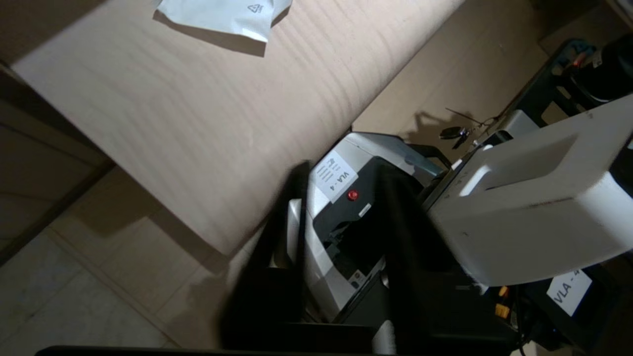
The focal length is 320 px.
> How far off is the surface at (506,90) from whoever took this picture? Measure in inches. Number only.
54.5
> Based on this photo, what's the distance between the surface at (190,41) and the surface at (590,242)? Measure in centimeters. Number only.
37.7
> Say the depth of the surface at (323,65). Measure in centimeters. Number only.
30.3
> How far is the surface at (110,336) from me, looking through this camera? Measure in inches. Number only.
38.4
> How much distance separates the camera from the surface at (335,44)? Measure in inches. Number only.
12.2
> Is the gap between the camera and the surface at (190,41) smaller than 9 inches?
no
